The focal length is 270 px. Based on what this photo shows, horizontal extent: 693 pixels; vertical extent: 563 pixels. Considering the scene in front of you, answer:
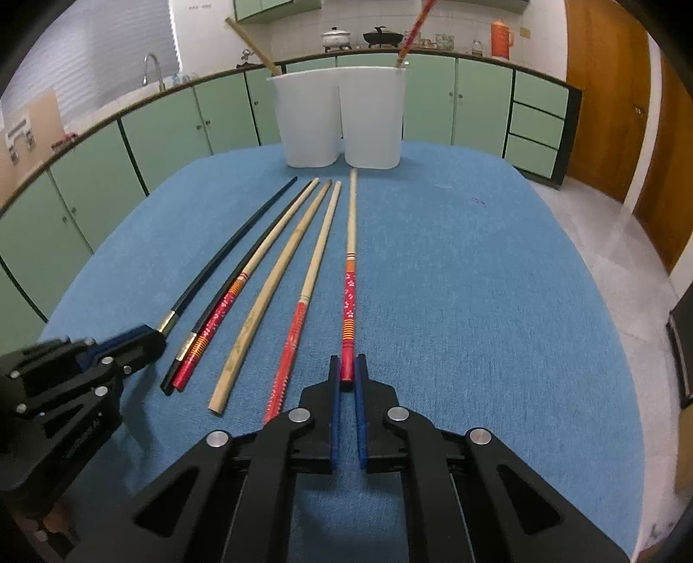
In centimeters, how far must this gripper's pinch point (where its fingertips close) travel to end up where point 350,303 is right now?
3.7

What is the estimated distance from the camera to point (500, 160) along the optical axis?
311 millimetres

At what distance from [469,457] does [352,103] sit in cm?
28.9

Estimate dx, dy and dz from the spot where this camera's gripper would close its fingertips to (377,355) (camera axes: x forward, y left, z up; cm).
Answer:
(0.1, -1.4, 0.6)

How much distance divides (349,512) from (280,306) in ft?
0.390

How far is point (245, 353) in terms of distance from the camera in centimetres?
13.6

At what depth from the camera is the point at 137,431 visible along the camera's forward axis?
0.333 ft

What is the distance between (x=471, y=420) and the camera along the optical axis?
0.335ft

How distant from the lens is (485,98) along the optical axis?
112.8 centimetres

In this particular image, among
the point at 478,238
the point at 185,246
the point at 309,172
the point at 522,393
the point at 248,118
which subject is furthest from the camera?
the point at 248,118

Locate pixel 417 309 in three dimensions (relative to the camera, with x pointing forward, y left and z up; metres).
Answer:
(0.147, -0.040, -0.008)

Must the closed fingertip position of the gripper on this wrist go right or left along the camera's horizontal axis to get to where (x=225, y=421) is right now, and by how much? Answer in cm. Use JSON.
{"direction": "left", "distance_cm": 6.1}

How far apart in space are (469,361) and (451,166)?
25.9 cm

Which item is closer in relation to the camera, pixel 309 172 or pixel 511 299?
pixel 511 299

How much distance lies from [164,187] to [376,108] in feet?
1.184

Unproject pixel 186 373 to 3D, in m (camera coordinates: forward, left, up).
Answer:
(0.124, 0.090, -0.044)

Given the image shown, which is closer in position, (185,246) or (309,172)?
(185,246)

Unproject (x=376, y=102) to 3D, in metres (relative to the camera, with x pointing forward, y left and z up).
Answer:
(0.213, -0.029, 0.191)

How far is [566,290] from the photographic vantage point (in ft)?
0.477

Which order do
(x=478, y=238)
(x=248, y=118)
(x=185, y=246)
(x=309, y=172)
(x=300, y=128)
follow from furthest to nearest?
(x=248, y=118), (x=309, y=172), (x=300, y=128), (x=185, y=246), (x=478, y=238)

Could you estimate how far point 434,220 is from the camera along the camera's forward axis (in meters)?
0.205

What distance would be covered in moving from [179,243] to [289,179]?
0.466 feet

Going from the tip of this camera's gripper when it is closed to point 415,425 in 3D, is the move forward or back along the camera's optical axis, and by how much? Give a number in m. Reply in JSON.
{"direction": "back", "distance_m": 0.059}

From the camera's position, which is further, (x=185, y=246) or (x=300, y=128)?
(x=300, y=128)

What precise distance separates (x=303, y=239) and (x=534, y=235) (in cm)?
19.9

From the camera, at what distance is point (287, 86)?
0.208m

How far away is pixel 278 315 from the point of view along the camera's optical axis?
15.2 cm
